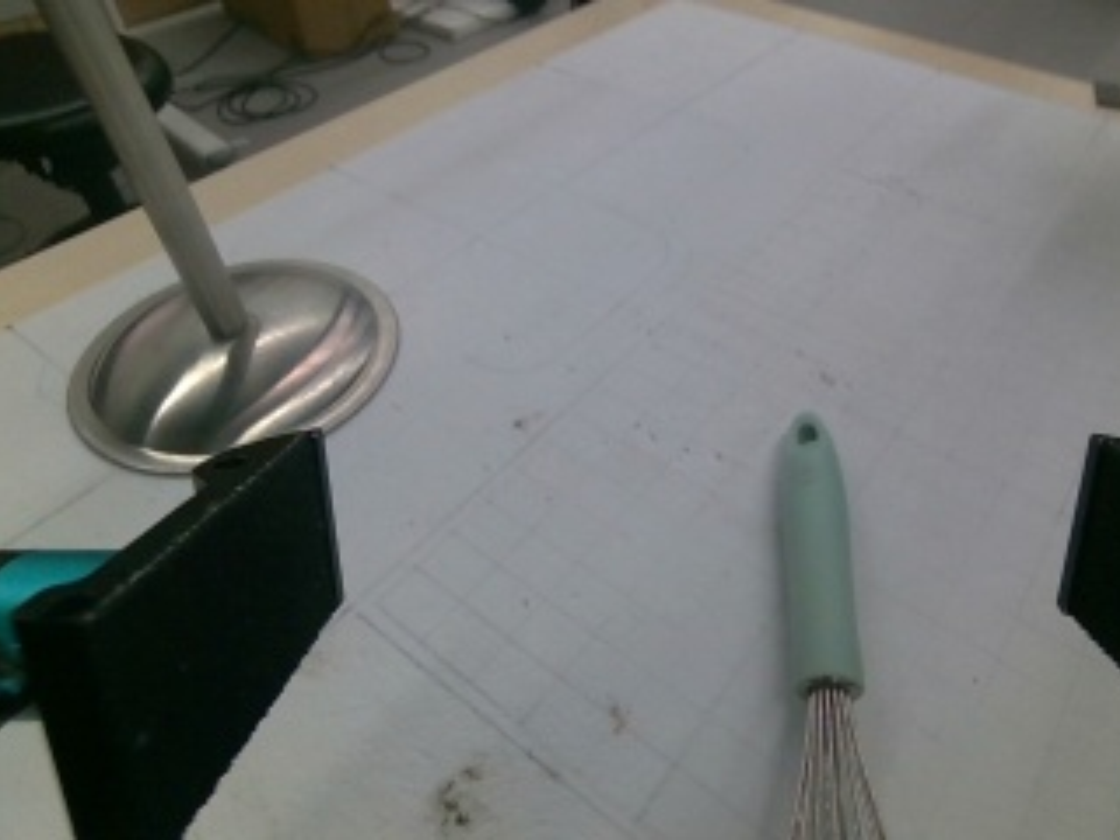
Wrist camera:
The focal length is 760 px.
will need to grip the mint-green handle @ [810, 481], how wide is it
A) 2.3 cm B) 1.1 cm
A)

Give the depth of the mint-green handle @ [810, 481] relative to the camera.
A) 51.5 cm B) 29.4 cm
B)

